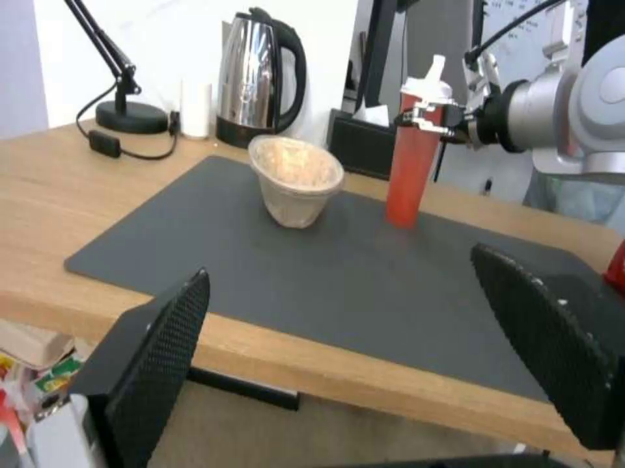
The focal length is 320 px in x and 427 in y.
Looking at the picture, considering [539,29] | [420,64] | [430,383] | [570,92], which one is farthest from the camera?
[539,29]

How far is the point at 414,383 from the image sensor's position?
0.275 metres

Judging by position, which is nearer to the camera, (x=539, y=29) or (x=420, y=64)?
(x=420, y=64)

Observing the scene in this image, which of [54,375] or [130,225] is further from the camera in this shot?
[54,375]

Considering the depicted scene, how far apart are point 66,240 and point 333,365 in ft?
0.977

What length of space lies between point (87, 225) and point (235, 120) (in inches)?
16.85

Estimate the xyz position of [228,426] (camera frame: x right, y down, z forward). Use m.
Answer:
(-0.287, 0.483, 1.087)

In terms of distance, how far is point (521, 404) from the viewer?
280 millimetres

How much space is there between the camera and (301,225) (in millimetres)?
466

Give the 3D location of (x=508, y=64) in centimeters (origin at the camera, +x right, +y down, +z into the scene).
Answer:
(153.2, -102.9, 247.0)

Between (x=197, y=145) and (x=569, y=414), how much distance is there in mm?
727

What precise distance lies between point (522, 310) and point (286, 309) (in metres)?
0.245

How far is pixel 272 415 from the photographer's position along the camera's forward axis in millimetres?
1159

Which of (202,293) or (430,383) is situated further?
(430,383)

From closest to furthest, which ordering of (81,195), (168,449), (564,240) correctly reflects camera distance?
(81,195), (564,240), (168,449)

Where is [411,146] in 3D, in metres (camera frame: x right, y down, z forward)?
(0.161, -0.113, 0.518)

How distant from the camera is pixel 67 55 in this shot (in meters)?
0.860

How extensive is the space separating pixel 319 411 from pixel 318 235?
897 millimetres

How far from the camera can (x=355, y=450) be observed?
1126 mm

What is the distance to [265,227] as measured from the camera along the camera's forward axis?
453 mm

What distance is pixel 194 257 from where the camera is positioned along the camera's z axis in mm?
356

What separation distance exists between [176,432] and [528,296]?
116.3 centimetres

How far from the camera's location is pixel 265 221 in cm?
46.8
